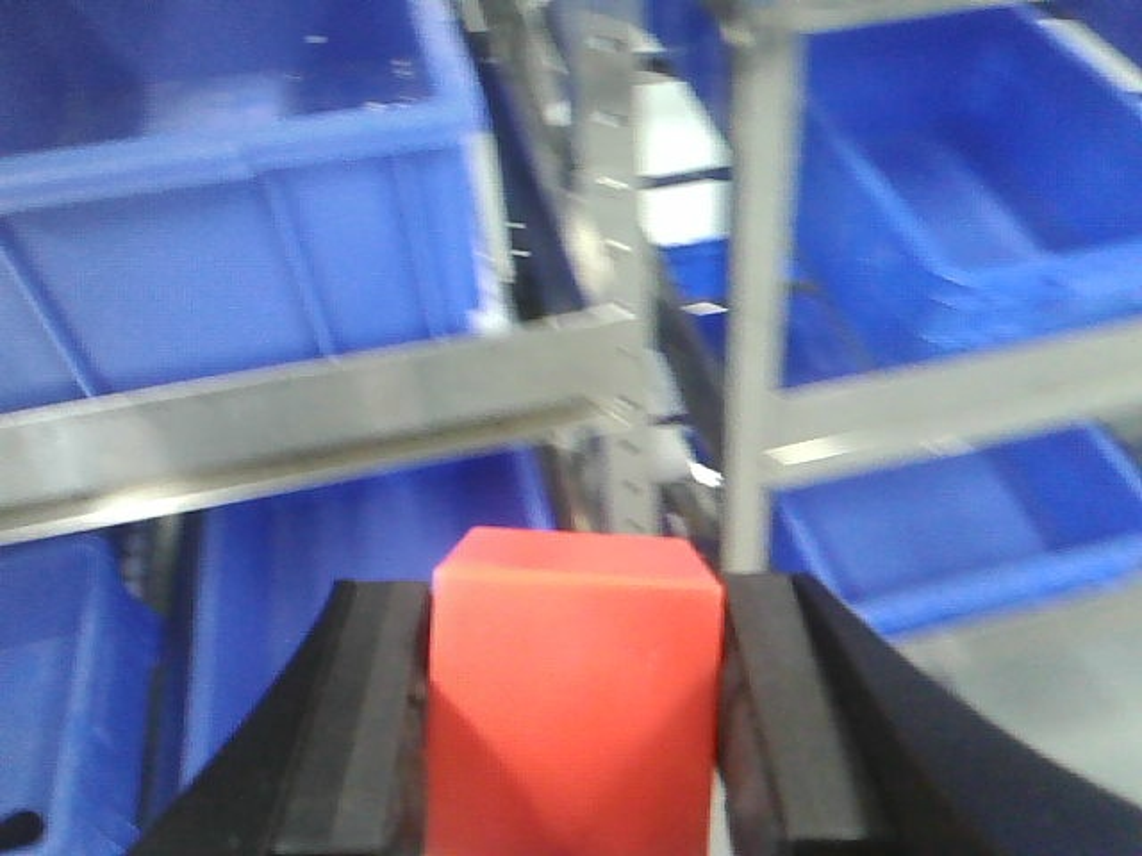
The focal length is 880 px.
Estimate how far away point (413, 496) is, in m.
1.174
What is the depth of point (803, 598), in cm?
10.3
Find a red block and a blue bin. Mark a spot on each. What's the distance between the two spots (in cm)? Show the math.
Red block: at (577, 642), depth: about 10.0 cm
Blue bin: at (81, 762), depth: about 76.1 cm
Offset in the image plane: about 50.6 cm
Depth offset = 76.1 - 10.0 = 66.1 cm
Distance = sqrt(offset in the image plane^2 + depth offset^2) = sqrt(50.6^2 + 66.1^2) = 83.2 cm
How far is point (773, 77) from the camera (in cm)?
62.0
